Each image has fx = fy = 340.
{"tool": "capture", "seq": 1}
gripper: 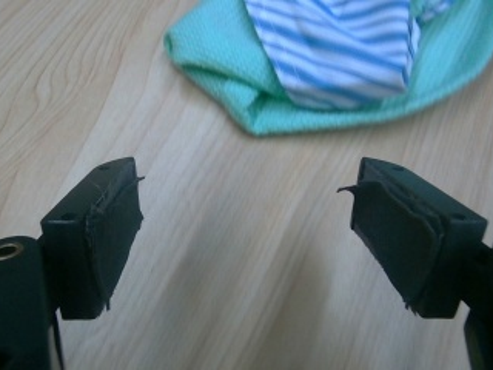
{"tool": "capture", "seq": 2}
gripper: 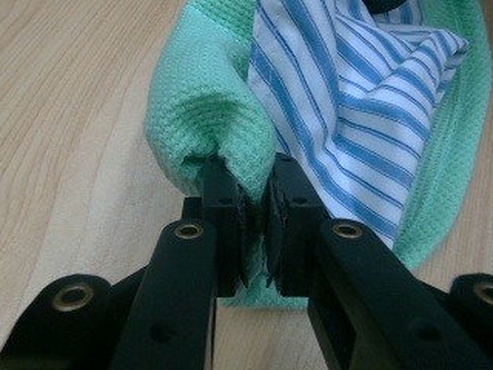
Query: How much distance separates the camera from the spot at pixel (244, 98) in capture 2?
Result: About 90 mm from the camera.
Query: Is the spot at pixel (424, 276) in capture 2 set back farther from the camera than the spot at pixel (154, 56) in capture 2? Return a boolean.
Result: false
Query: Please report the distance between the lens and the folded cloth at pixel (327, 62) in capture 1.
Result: It's 143 mm away.
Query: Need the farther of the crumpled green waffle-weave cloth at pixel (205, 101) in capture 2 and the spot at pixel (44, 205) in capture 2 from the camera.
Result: The spot at pixel (44, 205) in capture 2.
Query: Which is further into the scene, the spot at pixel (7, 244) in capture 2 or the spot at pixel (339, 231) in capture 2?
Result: Farther: the spot at pixel (7, 244) in capture 2
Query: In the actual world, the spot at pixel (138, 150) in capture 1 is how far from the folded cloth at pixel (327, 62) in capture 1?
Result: Approximately 89 mm.
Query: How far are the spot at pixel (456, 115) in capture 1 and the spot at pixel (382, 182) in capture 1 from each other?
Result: 93 mm or so.
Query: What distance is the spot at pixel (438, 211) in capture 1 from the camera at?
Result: I'd say 72 mm.
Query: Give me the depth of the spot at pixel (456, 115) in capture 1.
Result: 153 mm, roughly.
